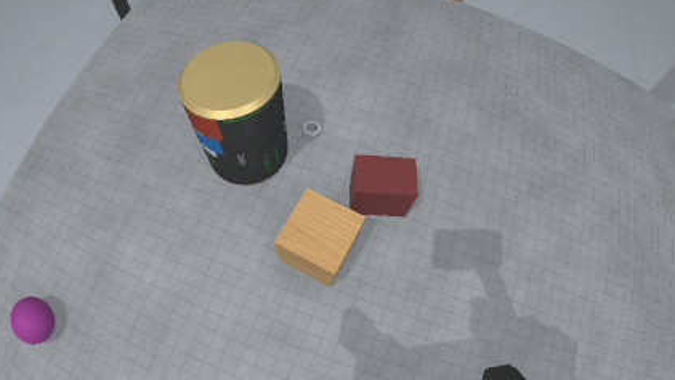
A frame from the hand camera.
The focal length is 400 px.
**Question:** What's the distance to the nut located at (311,125) from the camera position?
**Answer:** 37.1cm.

**Question:** How far off is the cube located at (319,236) from whoever took this picture?
**Answer:** 27.9cm.

**Question:** In this picture, how far from the camera is the surface at (20,367)?
**Answer:** 25.4cm.

**Question:** What is the distance between the camera and the can located at (238,109)?
**Answer:** 24.9cm.

**Question:** Answer this for the image: the surface at (465,260) closer to the camera than the surface at (185,379)? (yes/no)
**Answer:** No.

**Question:** Of the surface at (342,287) and the surface at (395,32), which lies nearer to the camera?
**Answer:** The surface at (342,287).

